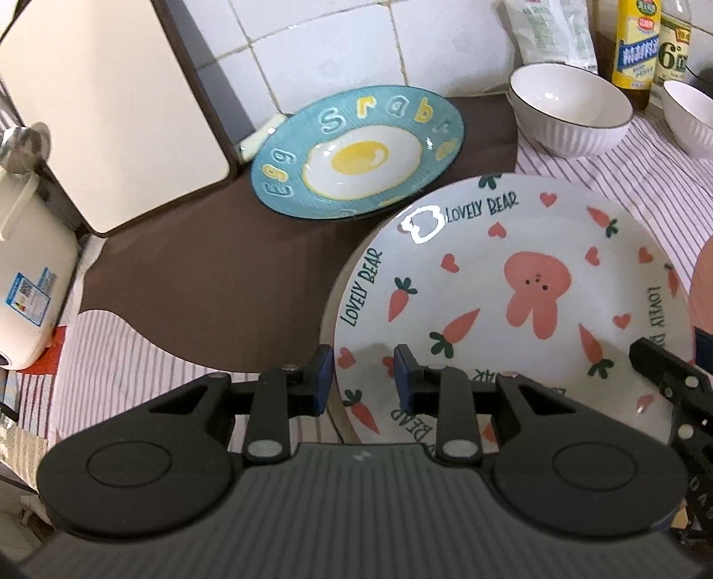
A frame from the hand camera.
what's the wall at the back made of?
It's covered in white tiles.

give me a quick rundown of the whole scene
A black gripper is over a surface with a striped cloth and a dark brown mat. There's a white plate with carrots, hearts and a pink bunny-like figure, and a blue plate with a fried egg design behind it. White bowls and bottles sit at the back right, and a white board-like item with a dark edge is at the left.

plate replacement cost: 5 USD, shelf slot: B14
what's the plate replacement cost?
5 USD

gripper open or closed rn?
Open

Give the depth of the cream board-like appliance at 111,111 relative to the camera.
Maybe 0.260 metres.

